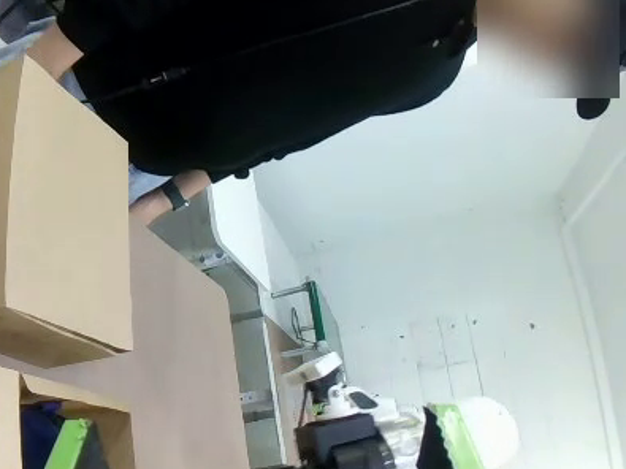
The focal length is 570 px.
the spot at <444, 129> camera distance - 3.094m.
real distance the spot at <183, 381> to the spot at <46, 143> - 0.554m.
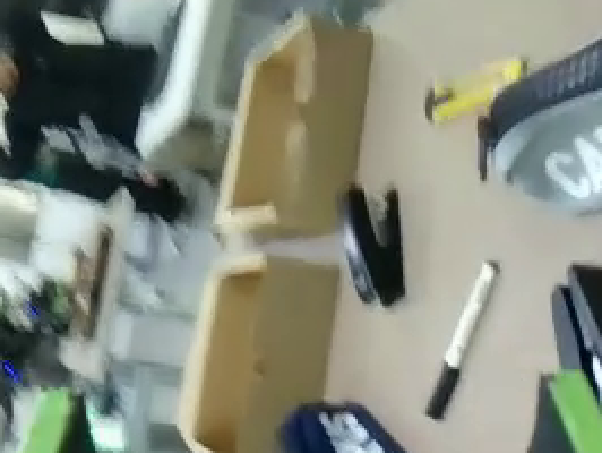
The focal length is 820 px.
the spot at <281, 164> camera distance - 1.064m.
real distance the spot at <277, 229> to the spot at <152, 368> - 1.782m.
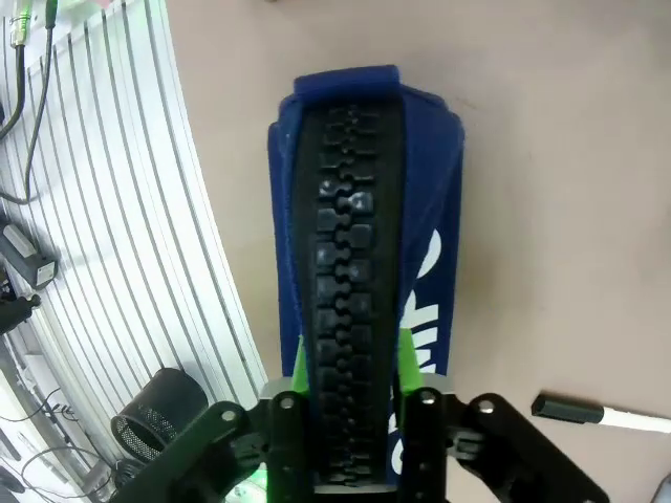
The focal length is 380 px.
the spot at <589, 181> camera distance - 0.148m.
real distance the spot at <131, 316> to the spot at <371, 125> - 0.424m.
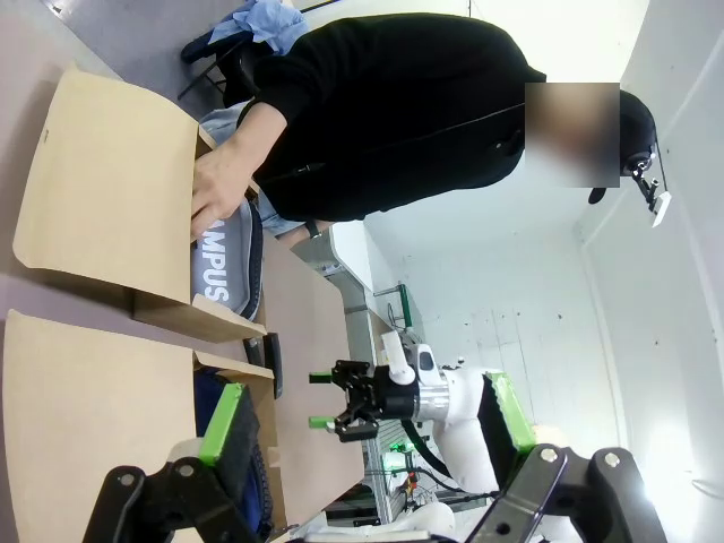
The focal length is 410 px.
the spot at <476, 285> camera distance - 3.595m.
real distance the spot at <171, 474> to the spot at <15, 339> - 0.236m.
